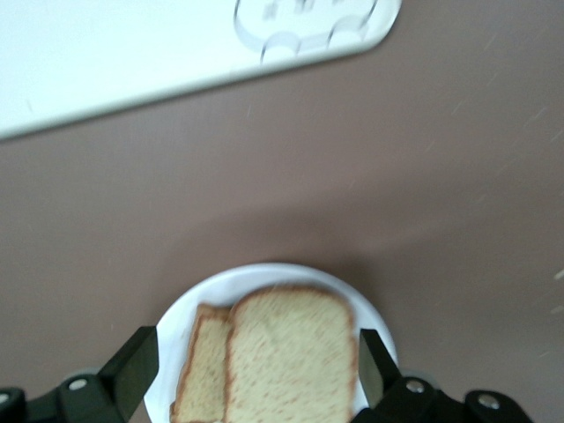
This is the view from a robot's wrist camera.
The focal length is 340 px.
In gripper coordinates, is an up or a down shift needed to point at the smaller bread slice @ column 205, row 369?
Down.
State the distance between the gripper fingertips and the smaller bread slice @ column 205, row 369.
15.4 centimeters.
